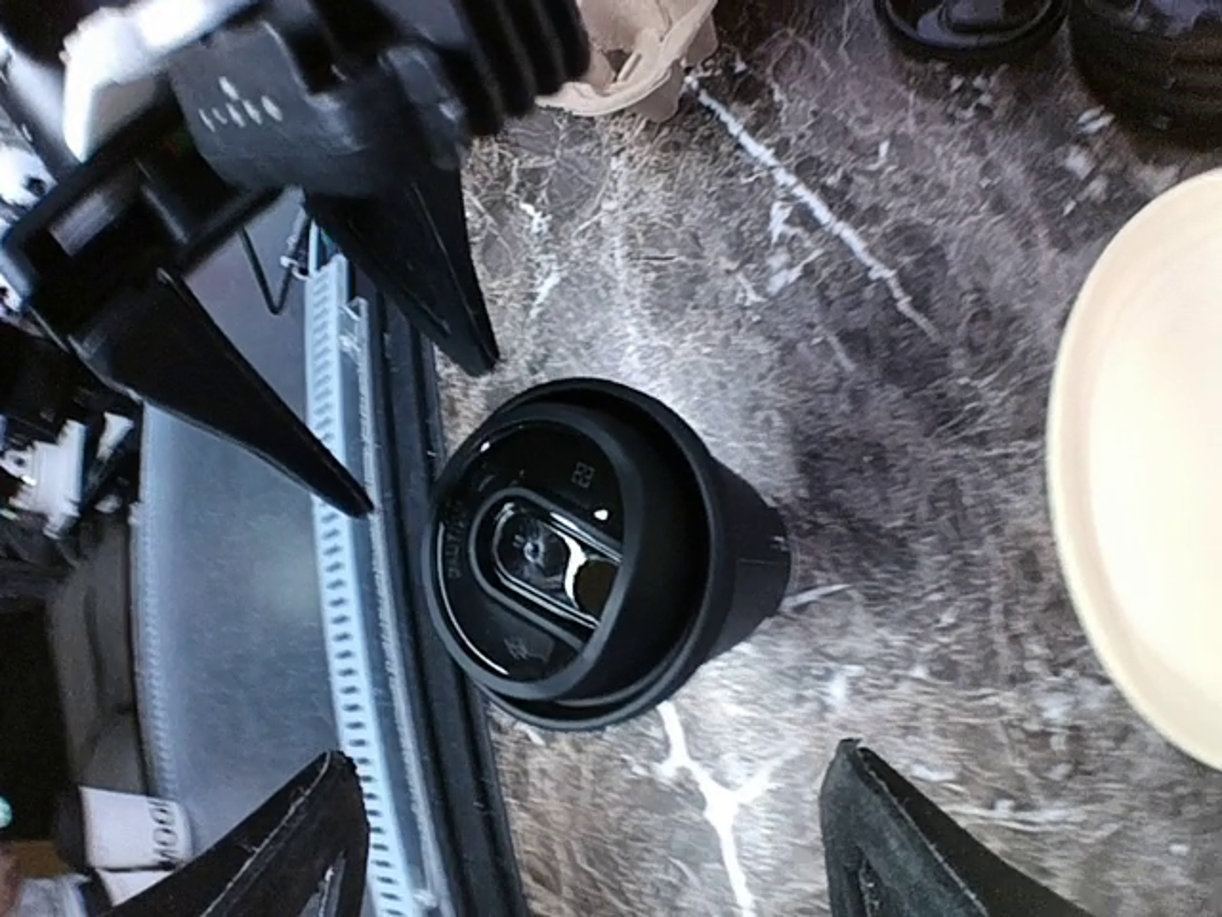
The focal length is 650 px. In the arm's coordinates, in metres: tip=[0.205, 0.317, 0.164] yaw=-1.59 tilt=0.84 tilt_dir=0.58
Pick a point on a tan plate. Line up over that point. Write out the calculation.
Tan plate: pixel (1135, 415)
Where the gripper would land: (820, 677)
Offset right in the image ≈ 0.121 m
Offset up in the image ≈ 0.080 m
Image right, in the arm's axes = (cos(yaw), sin(yaw)) = (cos(-1.59), sin(-1.59)) = (-0.019, -1.000)
Image up, in the arm's axes = (-sin(yaw), cos(yaw)) = (1.000, -0.019)
Move = offset right · image right + offset up · image up = 0.121 · (-0.019, -1.000) + 0.080 · (1.000, -0.019) = (0.078, -0.123) m
Target = tip + move = (0.205, 0.317) + (0.078, -0.123) = (0.283, 0.194) m
Length of the move = √(0.078² + (-0.123)²) = 0.146 m
Lined up before the move (within 0.02 m)? 0.146 ≥ 0.02, so no
